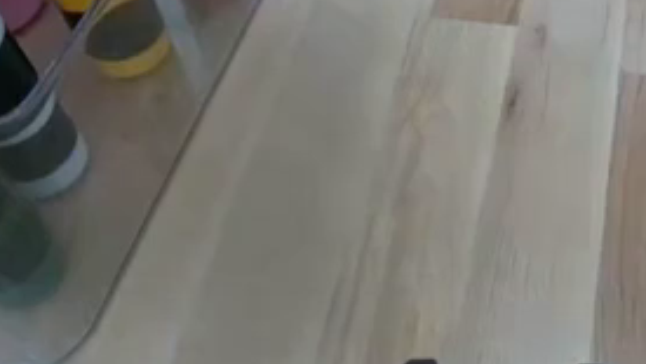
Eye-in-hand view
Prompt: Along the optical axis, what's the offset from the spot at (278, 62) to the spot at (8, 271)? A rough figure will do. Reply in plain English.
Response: About -70 millimetres.

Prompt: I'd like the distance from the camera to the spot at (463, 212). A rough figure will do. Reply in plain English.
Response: The depth is 272 millimetres.

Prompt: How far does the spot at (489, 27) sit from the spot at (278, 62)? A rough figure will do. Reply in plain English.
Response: Roughly 90 millimetres in a straight line.

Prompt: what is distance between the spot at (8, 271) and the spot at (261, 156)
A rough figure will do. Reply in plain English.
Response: Estimated: 96 millimetres.

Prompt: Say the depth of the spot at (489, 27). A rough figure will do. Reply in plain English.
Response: The depth is 326 millimetres.

